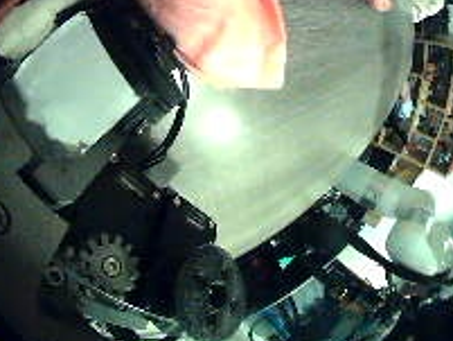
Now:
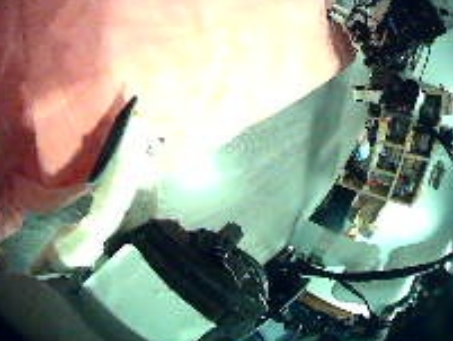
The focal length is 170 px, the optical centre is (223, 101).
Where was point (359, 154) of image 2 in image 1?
[402, 112]
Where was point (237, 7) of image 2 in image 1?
out of view
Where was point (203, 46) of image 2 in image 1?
out of view
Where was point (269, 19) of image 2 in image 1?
out of view
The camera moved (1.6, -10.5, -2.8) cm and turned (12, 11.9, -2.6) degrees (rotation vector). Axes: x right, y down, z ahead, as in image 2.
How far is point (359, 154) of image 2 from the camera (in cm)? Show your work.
Match in image 1: (402, 112)
Lens distortion: too large to triangulate
Depth ≈ 132.0 cm
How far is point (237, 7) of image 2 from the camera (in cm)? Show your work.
Match in image 1: out of view, so can't triangulate
Depth ≈ 11.8 cm
